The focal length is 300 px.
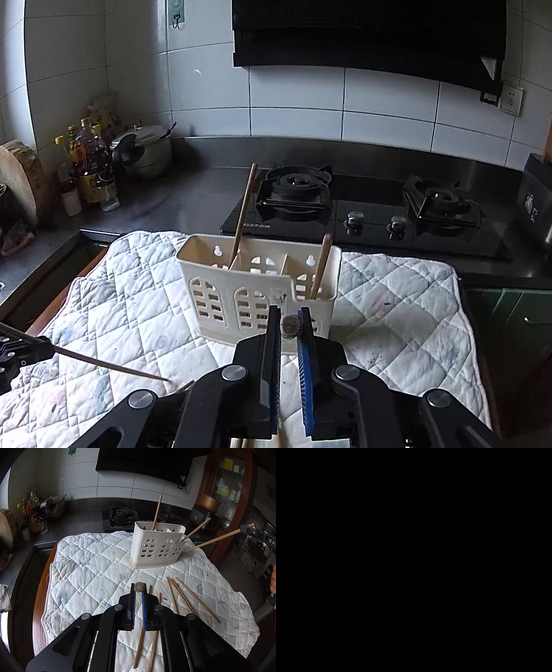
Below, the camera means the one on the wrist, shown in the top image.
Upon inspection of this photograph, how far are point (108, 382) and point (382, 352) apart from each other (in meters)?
0.393

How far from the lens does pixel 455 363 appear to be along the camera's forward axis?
1.114 ft

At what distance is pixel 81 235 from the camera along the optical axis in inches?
29.72

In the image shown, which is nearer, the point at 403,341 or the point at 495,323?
the point at 403,341

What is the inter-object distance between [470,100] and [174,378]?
1141 mm

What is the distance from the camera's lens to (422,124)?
0.913 meters

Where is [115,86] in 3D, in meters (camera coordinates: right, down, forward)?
(-0.701, -0.611, 1.066)

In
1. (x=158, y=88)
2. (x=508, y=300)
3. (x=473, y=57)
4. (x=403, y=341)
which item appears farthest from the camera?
(x=158, y=88)

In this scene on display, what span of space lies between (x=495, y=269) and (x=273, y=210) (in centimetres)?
59.4

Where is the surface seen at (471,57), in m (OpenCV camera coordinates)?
(0.626, -0.556, 0.706)

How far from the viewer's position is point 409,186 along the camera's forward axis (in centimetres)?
86.3

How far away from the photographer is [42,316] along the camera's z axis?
1.427ft

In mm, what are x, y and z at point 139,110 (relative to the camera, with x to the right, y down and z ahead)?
(-577, -487, 1105)

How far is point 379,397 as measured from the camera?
0.061 m

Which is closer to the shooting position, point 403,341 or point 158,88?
point 403,341

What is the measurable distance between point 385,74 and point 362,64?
11.0 centimetres

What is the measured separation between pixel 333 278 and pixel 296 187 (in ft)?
1.612

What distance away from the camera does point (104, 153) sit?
2.758 ft

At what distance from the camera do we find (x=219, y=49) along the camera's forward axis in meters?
0.935

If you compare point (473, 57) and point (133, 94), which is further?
point (133, 94)

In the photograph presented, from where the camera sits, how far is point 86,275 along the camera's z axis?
53.3 cm

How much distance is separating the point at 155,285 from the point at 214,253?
0.198 meters

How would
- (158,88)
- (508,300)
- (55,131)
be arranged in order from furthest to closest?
1. (158,88)
2. (55,131)
3. (508,300)
